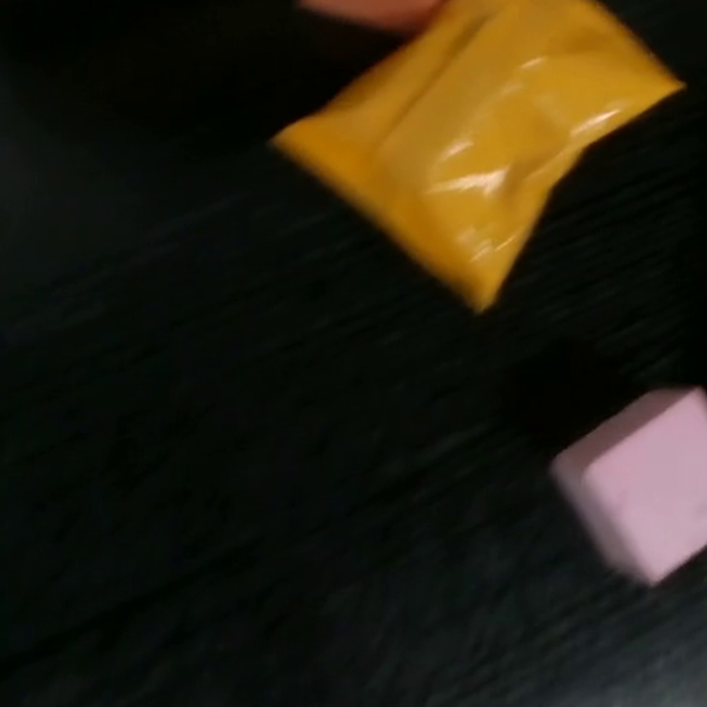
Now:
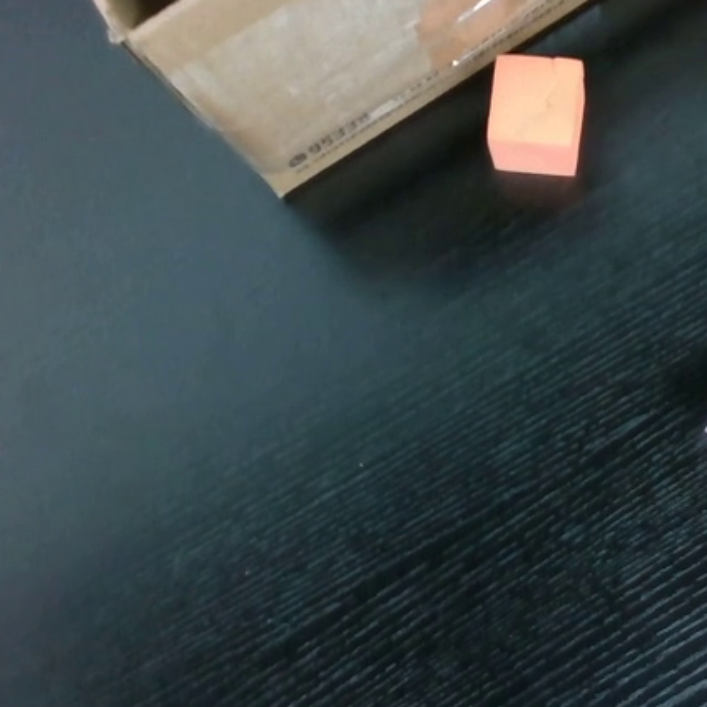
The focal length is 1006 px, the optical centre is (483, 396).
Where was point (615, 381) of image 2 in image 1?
[435, 375]
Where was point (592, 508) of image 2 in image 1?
[377, 562]
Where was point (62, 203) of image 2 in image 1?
out of view
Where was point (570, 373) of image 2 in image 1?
[369, 353]
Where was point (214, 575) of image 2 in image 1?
out of view
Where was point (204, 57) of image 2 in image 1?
out of view
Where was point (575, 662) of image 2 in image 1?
out of view
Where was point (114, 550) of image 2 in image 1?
out of view
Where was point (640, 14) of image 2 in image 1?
out of view
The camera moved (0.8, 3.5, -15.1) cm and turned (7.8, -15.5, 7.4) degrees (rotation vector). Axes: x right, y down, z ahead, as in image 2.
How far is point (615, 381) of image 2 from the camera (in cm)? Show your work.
Match in image 1: (435, 375)
Lens distortion: small
Without the rotation = (435, 375) rotated by (-7.8, 15.5, -7.4) degrees = (718, 503)
Parallax in y = 503 - 381 = 122 px
Pixels from centre = 503 - 396 = 107 px
Depth = (focal length · move down - pixels from centre · move ahead) / parallax = (1006 · 3.5 - 107 · (-15.1)) / 122 = (3521 - (-1615.7)) / 122 = 5136.7 / 122 = 42.1 cm
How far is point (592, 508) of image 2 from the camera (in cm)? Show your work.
Match in image 1: (377, 562)
Lens distortion: small
Without the rotation = (377, 562) rotated by (-7.8, 15.5, -7.4) degrees = (684, 705)
Parallax in y = 705 - 508 = 197 px
Pixels from centre = 705 - 396 = 309 px
Depth = (focal length · move down - pixels from centre · move ahead) / parallax = (1006 · 3.5 - 309 · (-15.1)) / 197 = (3521 - (-4665.9)) / 197 = 8186.9 / 197 = 41.6 cm
